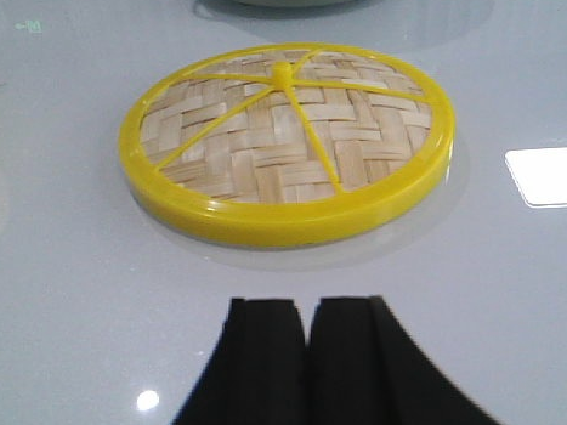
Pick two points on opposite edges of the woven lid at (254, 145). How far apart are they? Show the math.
Physical size ≈ 21.0 cm
Edges: (119, 145), (453, 145)
Size in pixels = 453 − 119 = 334 px
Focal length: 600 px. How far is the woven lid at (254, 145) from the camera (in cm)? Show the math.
Depth = focal length × physical size ÷ size in pixels = 600 × 21.0 ÷ 334 = 37.7 cm
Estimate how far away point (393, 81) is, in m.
0.415
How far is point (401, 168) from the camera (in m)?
0.346
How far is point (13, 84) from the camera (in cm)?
49.8
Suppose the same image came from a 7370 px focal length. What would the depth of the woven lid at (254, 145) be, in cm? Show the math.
Depth = focal length × physical size ÷ size in pixels = 7370 × 21.0 ÷ 334 = 463.4 cm
